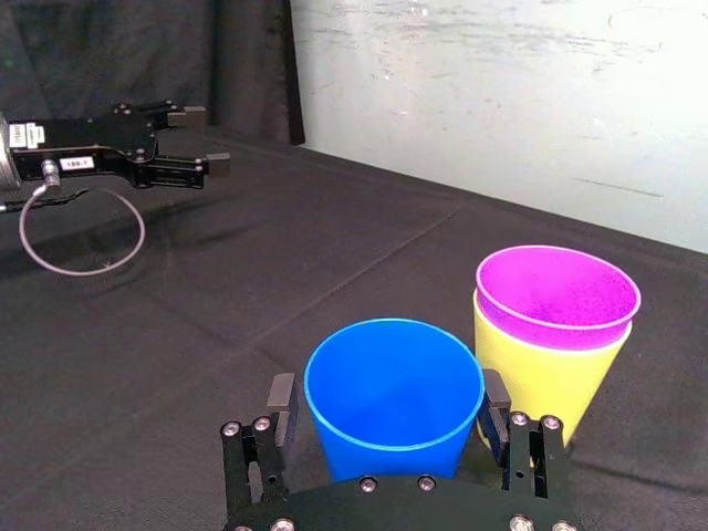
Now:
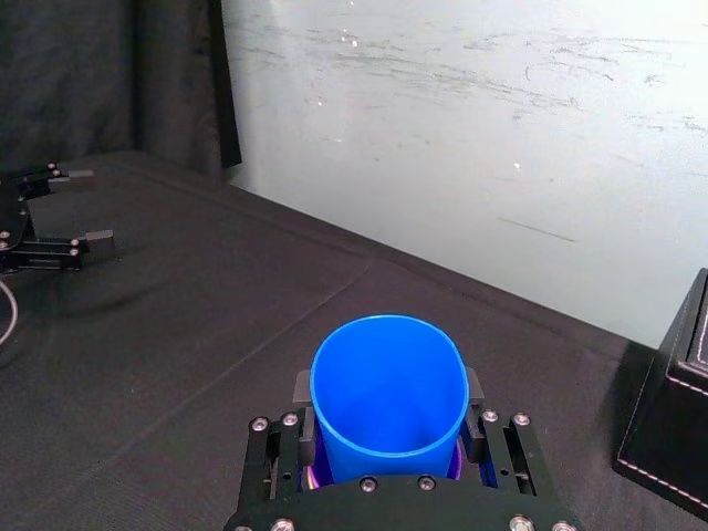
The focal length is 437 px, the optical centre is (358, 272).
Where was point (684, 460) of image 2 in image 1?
out of view
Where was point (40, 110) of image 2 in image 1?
[132, 85]
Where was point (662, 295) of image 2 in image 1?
out of view
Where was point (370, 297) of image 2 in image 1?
[464, 231]
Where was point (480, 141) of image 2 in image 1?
[556, 99]
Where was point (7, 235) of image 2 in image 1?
[142, 151]
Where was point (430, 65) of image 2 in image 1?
[504, 26]
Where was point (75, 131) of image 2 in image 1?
hidden
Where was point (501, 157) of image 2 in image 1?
[579, 114]
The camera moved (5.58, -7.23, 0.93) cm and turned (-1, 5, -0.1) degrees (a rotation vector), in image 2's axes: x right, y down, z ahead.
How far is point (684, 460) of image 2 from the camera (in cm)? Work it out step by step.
Same point in image 1: out of view, so can't triangulate
Estimated depth ≈ 24.4 cm
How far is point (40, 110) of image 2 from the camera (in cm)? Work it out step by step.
Same point in image 1: (132, 85)
Lens distortion: small
With the camera's turn undone = (132, 85) rotated by (1, -5, 0.1) degrees = (80, 65)
Disparity in y = 65 − 110 = -45 px
Pixels from centre = 65 − 272 = -207 px
Depth = (focal length × move down − pixels from centre × move ahead) ÷ disparity = (437 × (-7.23) − (-207) × 0.93) ÷ (-45) = (-3159.51 − (-192.51)) ÷ (-45) = -2967 ÷ (-45) = 65.9 cm
